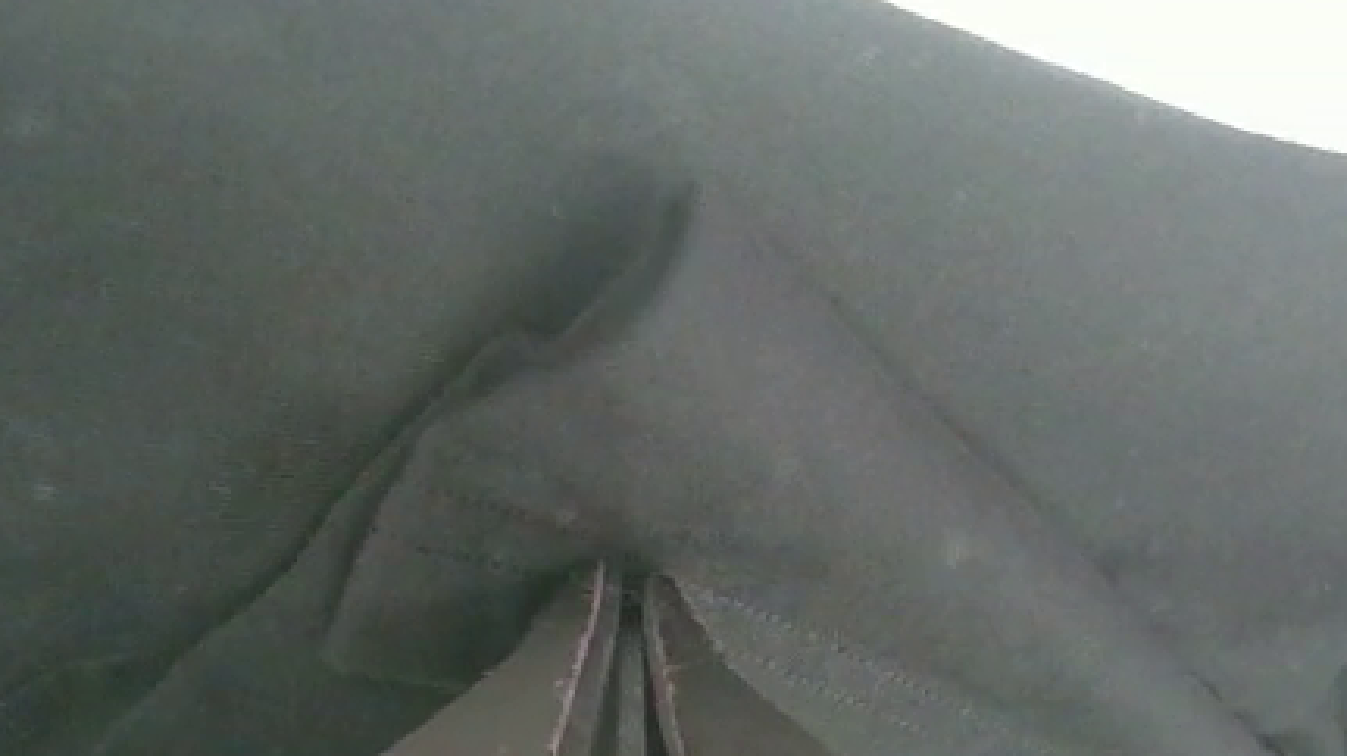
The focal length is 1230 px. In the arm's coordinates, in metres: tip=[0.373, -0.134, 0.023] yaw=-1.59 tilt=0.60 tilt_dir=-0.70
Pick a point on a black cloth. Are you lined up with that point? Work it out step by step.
Black cloth: pixel (251, 229)
Going straight down, the gripper lands at: (617, 595)
Error right in the image ≈ -0.037 m
Error up in the image ≈ 0.049 m
Image right, in the arm's axes = (cos(yaw), sin(yaw)) = (cos(-1.59), sin(-1.59)) = (-0.019, -1.000)
Image up, in the arm's axes = (-sin(yaw), cos(yaw)) = (1.000, -0.019)
Move = error right × image right + error up × image up = -0.037 × (-0.019, -1.000) + 0.049 × (1.000, -0.019) = (0.050, 0.036) m
Goal = tip + move = (0.373, -0.134) + (0.050, 0.036) = (0.423, -0.098) m
Distance to move = √(0.050² + 0.036²) = 0.062 m
Lined up (within 0.02 m)? 0.062 ≥ 0.02, so no
